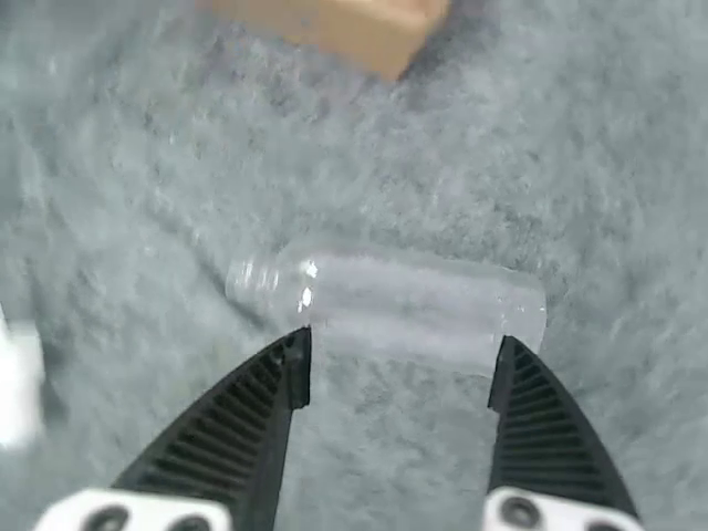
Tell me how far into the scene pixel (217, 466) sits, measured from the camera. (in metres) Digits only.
0.087

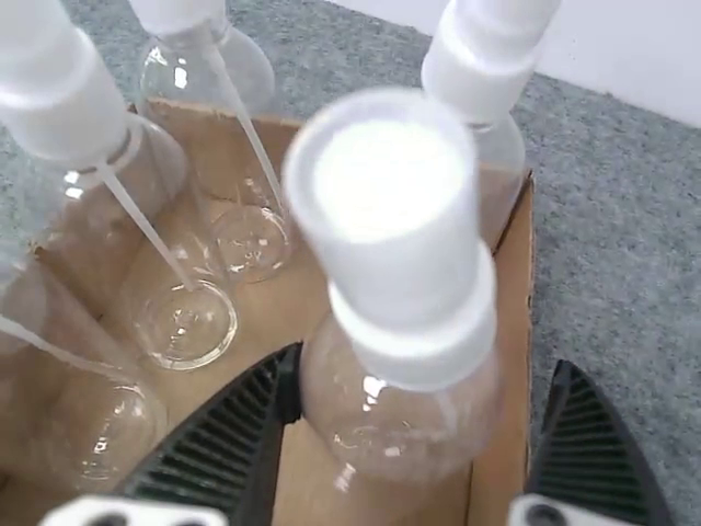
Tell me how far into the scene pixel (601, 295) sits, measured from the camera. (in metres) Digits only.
0.243

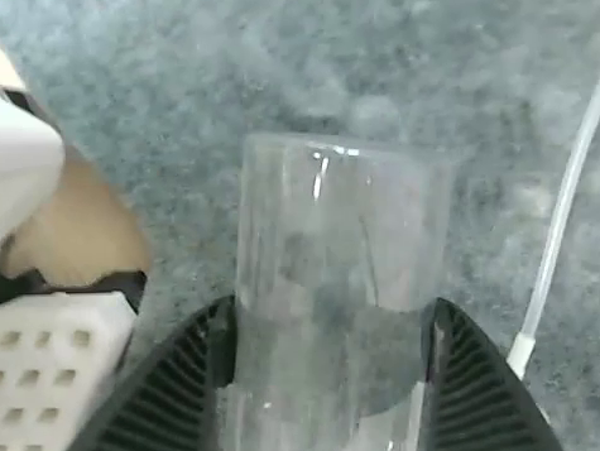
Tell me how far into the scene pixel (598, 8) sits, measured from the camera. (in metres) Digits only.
0.138

